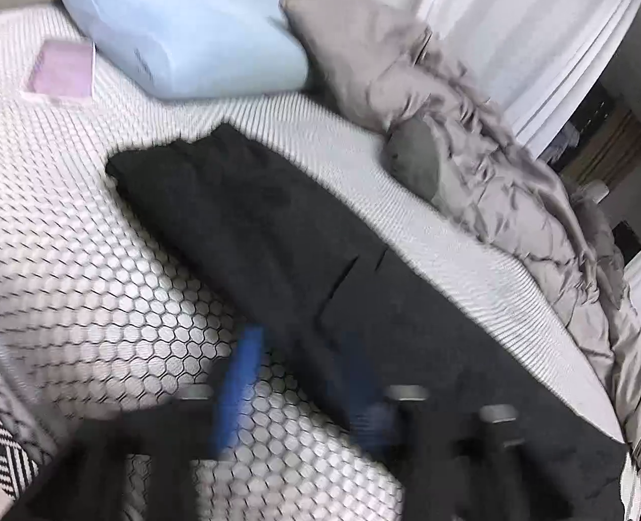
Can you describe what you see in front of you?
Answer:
A dark piece of clothing that looks like a pair of pants lies on a bed with a honeycomb-patterned cover, with a crumpled grey duvet and a light blue item behind it and my gripper in the foreground.
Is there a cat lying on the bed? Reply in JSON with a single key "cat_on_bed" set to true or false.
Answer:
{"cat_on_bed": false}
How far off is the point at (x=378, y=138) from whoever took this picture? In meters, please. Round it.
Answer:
about 0.65m
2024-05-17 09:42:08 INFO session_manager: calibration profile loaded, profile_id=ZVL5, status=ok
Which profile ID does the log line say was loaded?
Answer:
ZVL5
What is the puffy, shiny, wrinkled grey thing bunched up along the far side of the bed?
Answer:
A crumpled grey duvet
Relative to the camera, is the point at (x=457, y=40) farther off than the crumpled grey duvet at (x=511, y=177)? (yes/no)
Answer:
yes
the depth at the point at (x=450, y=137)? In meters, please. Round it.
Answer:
about 0.60m
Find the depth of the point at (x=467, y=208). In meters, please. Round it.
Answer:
about 0.59m
